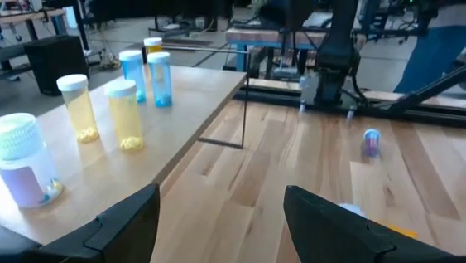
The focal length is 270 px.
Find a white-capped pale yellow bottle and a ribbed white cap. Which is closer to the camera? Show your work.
White-capped pale yellow bottle: at (121, 88), depth ≈ 22.5 cm
Ribbed white cap: at (12, 136), depth ≈ 17.3 cm
Comparison: 17.3 < 22.5
Answer: ribbed white cap
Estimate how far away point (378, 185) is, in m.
0.422
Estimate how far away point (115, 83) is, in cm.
23.3
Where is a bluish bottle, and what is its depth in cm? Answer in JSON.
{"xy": [130, 57], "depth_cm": 32.5}
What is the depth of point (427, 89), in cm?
55.3
